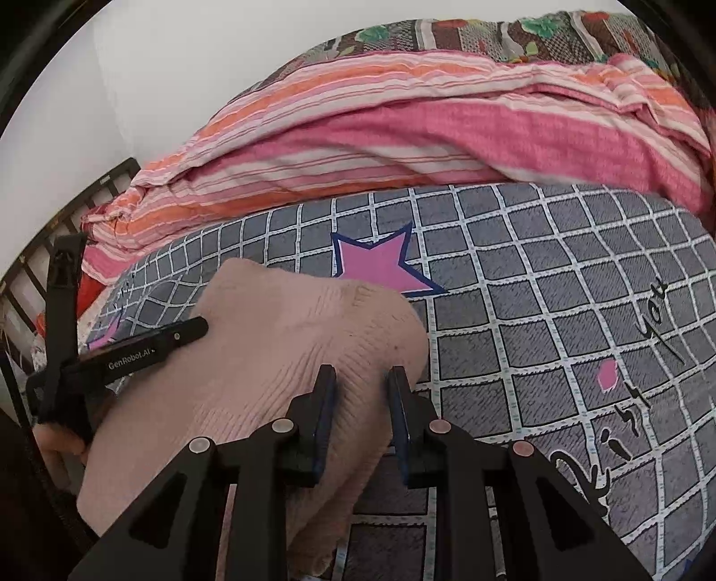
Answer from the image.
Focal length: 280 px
Which is at less depth: pixel (384, 466) or pixel (331, 115)? -> Of pixel (384, 466) and pixel (331, 115), the camera is closer to pixel (384, 466).
What's the additional depth of pixel (530, 162) compared with pixel (337, 439)? -> From the viewpoint, pixel (530, 162) is farther than pixel (337, 439) by approximately 121 millimetres.
Check whether pixel (436, 328) lies at a greater depth than pixel (521, 347). (yes/no) -> yes
distance from camera to pixel (530, 96)? -> Pixel (530, 96) appears at a camera distance of 193 millimetres.
What is the direct line distance between pixel (331, 115) and pixel (530, 96)? -> The distance of pixel (331, 115) from pixel (530, 96) is about 233 millimetres.
